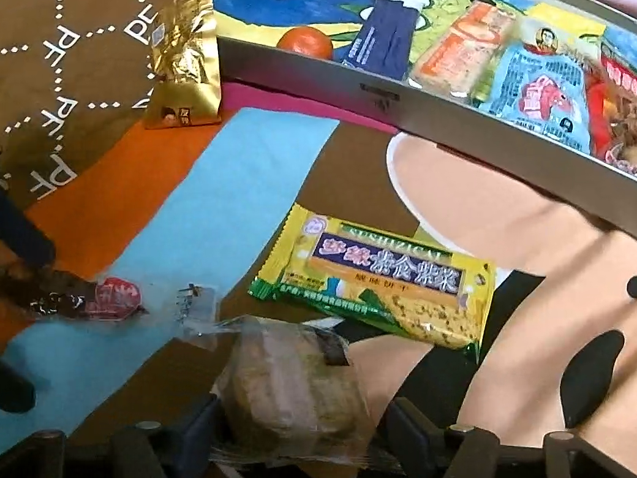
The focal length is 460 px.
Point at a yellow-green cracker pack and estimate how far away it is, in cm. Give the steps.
Pixel: (377, 278)
Edge pixels: (270, 249), (489, 309)
Size in pixels = sqrt((489 - 270)**2 + (309 - 249)**2) = 227 px
Physical size ~ 10.9 cm
Distance = focal length * physical size / size in pixels = 460 * 10.9 / 227 = 22.1 cm
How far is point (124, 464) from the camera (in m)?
0.08
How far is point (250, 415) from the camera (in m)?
0.12
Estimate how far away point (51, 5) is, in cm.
27.6
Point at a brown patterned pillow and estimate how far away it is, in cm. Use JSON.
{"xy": [43, 16], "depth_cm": 27.6}
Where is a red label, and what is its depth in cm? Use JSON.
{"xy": [119, 297], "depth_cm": 19.5}
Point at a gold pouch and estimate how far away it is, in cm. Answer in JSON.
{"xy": [185, 59], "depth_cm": 25.5}
